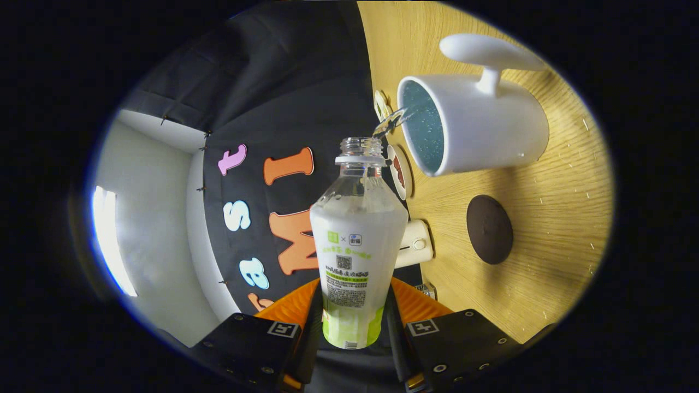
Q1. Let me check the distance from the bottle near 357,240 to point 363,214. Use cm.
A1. 1.5 cm.

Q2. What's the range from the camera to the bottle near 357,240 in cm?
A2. 8.7 cm.

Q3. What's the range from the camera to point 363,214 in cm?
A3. 8.7 cm.

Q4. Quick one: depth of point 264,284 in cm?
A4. 83.7 cm.

